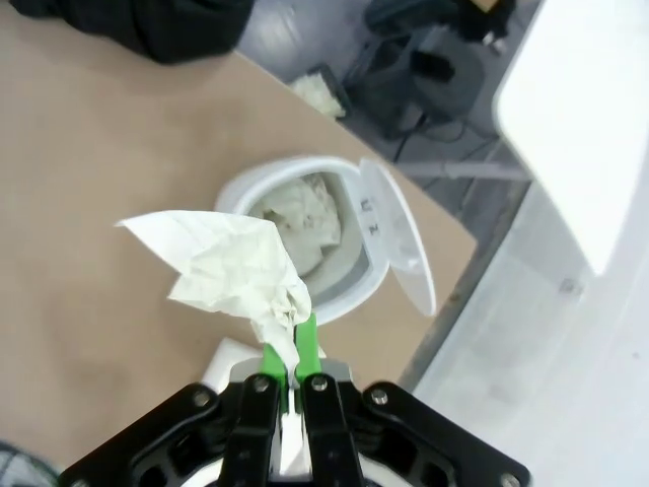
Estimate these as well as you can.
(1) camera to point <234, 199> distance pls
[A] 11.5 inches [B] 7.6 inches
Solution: A
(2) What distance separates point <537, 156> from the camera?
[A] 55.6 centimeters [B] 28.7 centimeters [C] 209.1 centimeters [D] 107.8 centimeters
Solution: A
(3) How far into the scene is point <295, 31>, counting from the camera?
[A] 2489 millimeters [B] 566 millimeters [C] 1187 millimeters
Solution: C
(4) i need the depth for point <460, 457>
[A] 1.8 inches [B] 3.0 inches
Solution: B
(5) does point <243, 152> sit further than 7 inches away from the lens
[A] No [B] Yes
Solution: B
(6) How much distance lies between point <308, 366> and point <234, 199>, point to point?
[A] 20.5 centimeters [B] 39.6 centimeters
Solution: A
